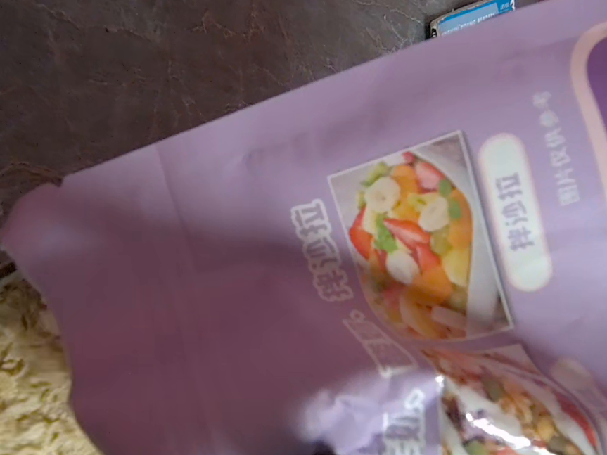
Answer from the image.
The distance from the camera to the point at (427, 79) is 103 mm.
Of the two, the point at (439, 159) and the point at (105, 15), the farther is the point at (105, 15).
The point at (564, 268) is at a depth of 103 mm.
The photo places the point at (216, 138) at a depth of 103 mm.
